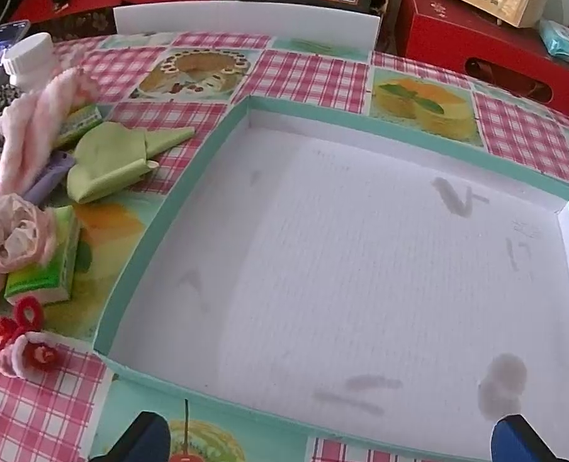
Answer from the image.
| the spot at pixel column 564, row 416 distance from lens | 0.17 meters. |
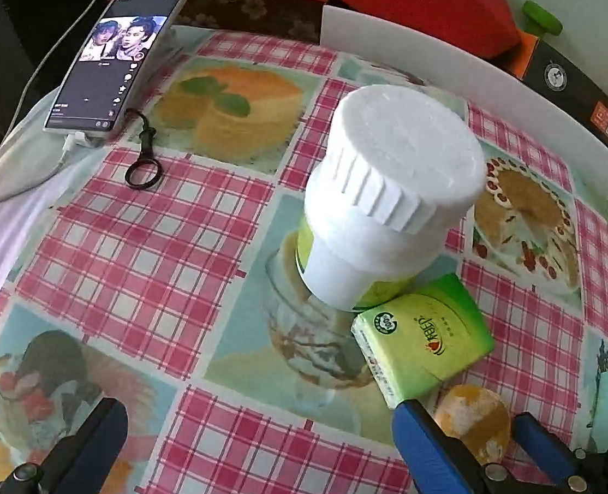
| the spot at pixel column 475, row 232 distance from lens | 0.20 meters. |
